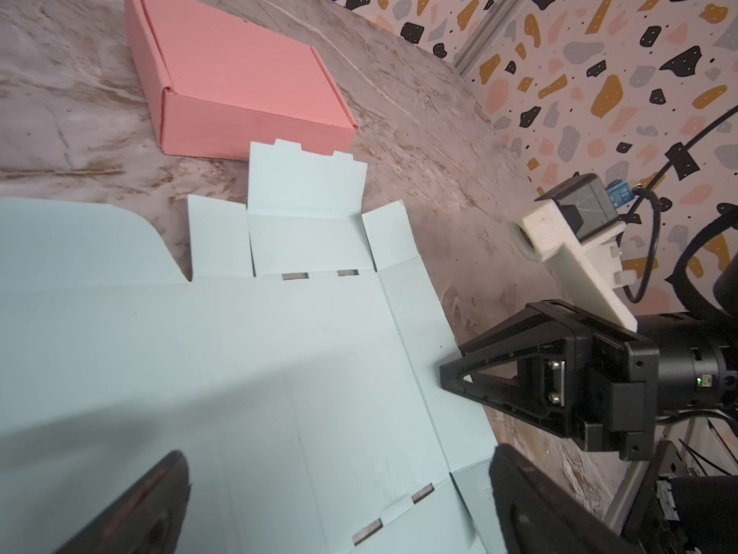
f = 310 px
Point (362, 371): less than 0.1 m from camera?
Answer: no
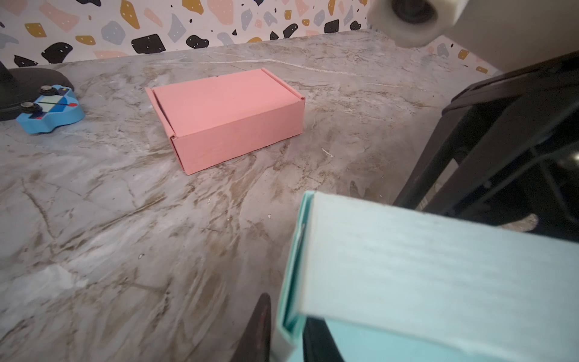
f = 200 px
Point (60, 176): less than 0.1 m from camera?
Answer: no
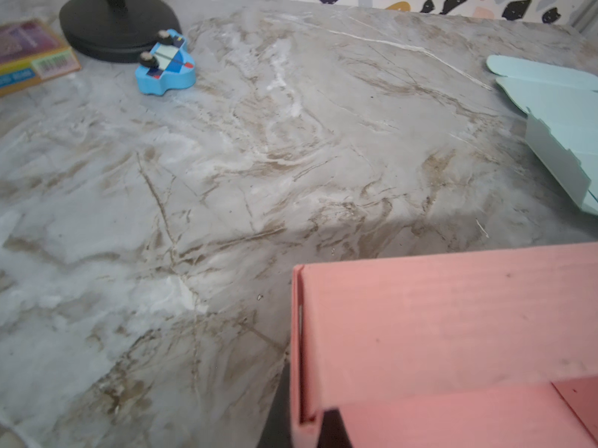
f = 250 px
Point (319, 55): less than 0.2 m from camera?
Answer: no
